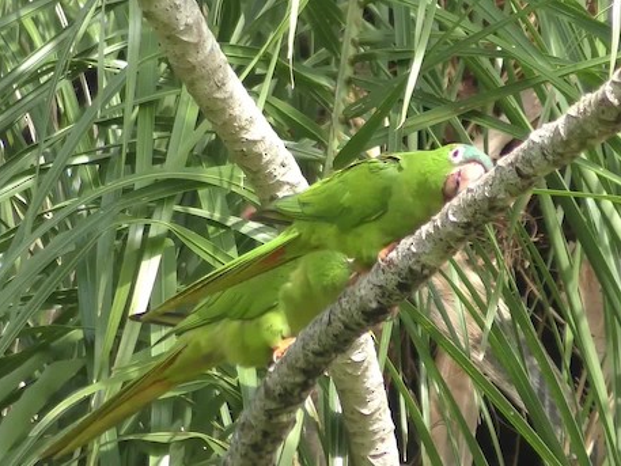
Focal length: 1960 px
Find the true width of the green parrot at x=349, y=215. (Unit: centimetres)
It measures about 8.4 centimetres.
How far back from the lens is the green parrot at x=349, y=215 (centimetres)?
Roughly 170.9 centimetres.
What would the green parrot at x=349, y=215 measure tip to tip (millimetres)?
Best guess, 330 millimetres.
